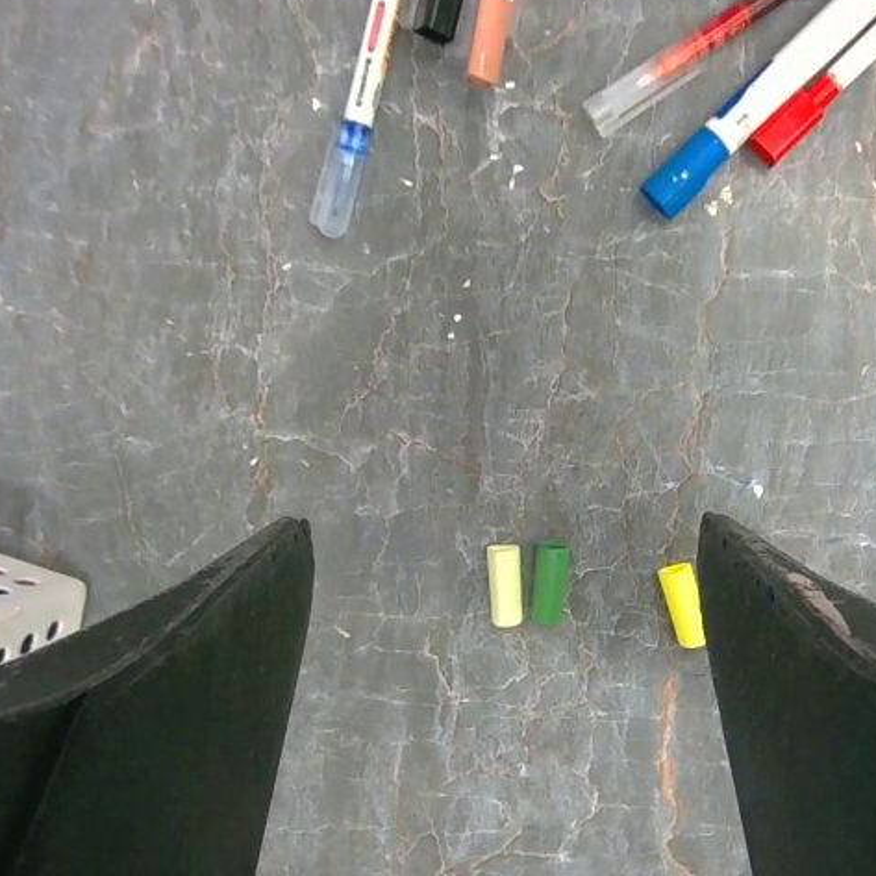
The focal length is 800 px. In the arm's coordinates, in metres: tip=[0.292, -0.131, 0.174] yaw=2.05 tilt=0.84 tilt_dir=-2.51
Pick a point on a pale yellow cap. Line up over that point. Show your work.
Pale yellow cap: pixel (506, 586)
Where the gripper would land: (575, 457)
Offset right in the image ≈ -0.026 m
Offset up in the image ≈ -0.050 m
Image right, in the arm's axes = (cos(yaw), sin(yaw)) = (cos(2.05), sin(2.05)) = (-0.461, 0.887)
Image up, in the arm's axes = (-sin(yaw), cos(yaw)) = (-0.887, -0.461)
Move = offset right × image right + offset up × image up = -0.026 × (-0.461, 0.887) + (-0.050) × (-0.887, -0.461) = (0.056, 0.000) m
Goal = tip + move = (0.292, -0.131) + (0.056, 0.000) = (0.348, -0.131) m
Length of the move = √(0.056² + 0.000²) = 0.056 m
Lined up to begin with (within 0.02 m)? 0.056 ≥ 0.02, so no
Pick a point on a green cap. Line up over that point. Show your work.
Green cap: pixel (554, 584)
Where the gripper would land: (575, 457)
Offset right in the image ≈ -0.007 m
Offset up in the image ≈ -0.048 m
Image right, in the arm's axes = (cos(yaw), sin(yaw)) = (cos(2.05), sin(2.05)) = (-0.461, 0.887)
Image up, in the arm's axes = (-sin(yaw), cos(yaw)) = (-0.887, -0.461)
Move = offset right × image right + offset up × image up = -0.007 × (-0.461, 0.887) + (-0.048) × (-0.887, -0.461) = (0.046, 0.016) m
Goal = tip + move = (0.292, -0.131) + (0.046, 0.016) = (0.338, -0.115) m
Length of the move = √(0.046² + 0.016²) = 0.049 m
Lined up to begin with (within 0.02 m)? 0.049 ≥ 0.02, so no
